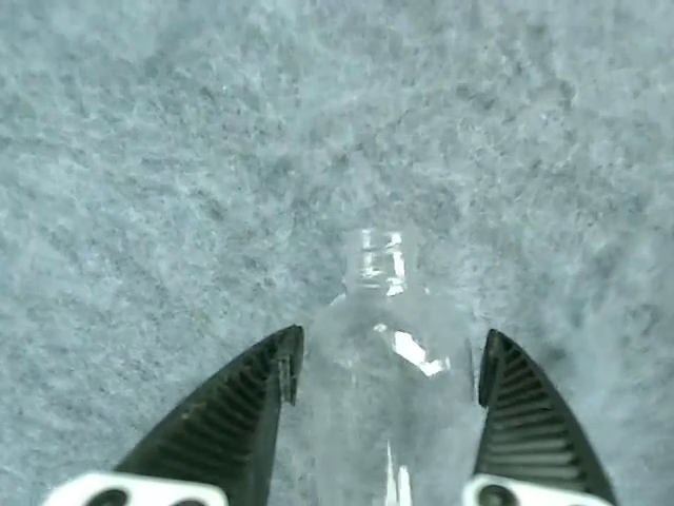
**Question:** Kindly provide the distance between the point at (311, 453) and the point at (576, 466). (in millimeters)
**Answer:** 81

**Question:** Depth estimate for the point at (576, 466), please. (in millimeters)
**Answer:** 82

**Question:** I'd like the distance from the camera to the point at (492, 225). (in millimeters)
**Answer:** 135

